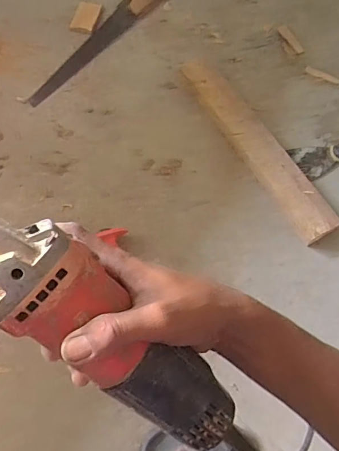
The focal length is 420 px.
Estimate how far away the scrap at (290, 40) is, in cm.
86.0
